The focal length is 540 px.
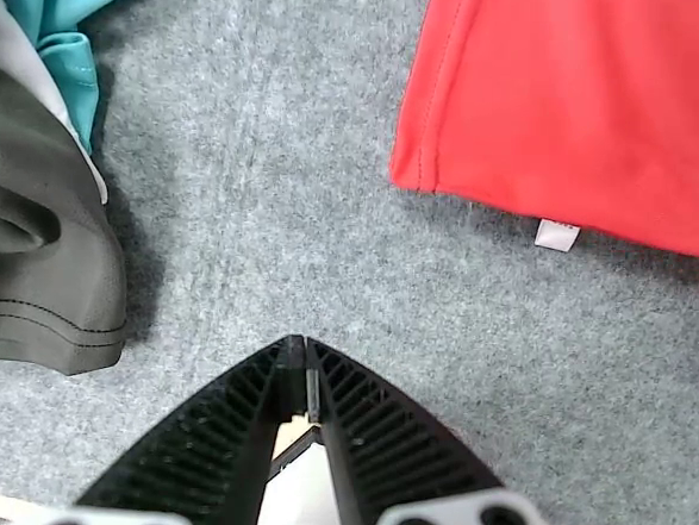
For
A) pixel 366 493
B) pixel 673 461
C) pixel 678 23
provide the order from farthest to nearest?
1. pixel 673 461
2. pixel 678 23
3. pixel 366 493

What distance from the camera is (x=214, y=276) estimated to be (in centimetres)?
23.3

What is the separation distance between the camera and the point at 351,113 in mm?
219

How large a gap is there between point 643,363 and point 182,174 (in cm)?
21.2

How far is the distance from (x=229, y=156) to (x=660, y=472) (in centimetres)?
23.4

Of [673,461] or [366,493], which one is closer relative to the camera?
[366,493]

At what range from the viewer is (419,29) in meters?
0.21

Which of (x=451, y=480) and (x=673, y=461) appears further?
(x=673, y=461)

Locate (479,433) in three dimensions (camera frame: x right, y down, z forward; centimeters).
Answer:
(5.8, 7.6, 24.4)

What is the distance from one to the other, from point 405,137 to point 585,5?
0.256 feet

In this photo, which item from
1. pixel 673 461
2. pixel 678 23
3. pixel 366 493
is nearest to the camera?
pixel 366 493

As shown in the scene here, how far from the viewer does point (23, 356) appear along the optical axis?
220 millimetres

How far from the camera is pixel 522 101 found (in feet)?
0.67

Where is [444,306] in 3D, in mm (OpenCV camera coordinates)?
(41, 19, 233)

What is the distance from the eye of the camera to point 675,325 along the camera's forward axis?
234mm

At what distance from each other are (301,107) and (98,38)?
8.6cm

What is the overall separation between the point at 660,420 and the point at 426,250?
12.7cm

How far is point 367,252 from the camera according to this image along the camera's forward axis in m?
0.23

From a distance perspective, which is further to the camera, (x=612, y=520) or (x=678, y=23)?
(x=612, y=520)

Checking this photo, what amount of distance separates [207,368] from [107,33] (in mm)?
146

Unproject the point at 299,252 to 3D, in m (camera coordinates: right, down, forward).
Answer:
(-0.021, -0.004, 0.230)

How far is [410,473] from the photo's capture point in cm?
8.7

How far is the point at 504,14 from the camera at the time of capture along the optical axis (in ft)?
0.66
